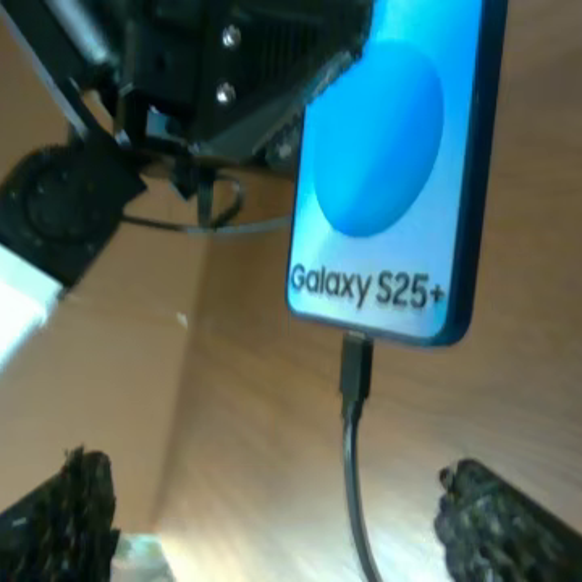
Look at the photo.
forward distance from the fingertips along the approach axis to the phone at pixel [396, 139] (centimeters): 8
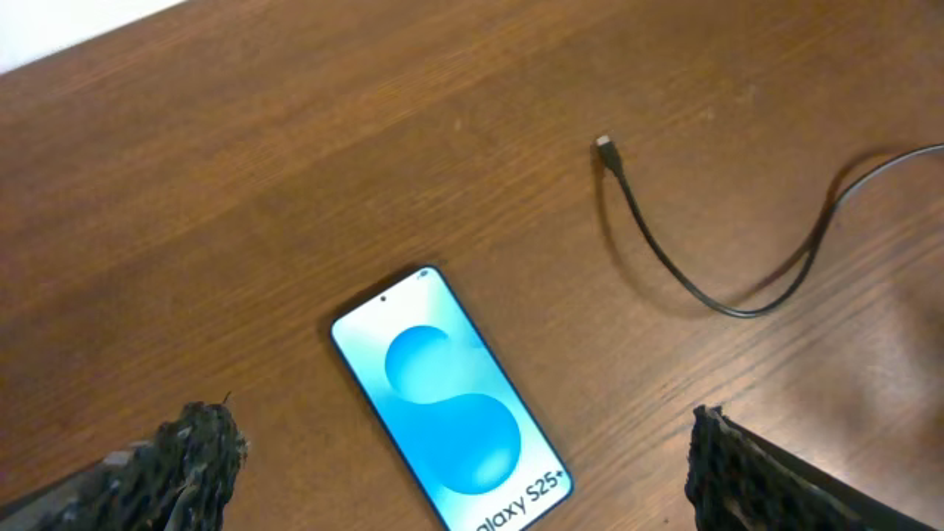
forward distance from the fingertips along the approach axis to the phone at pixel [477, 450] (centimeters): 13
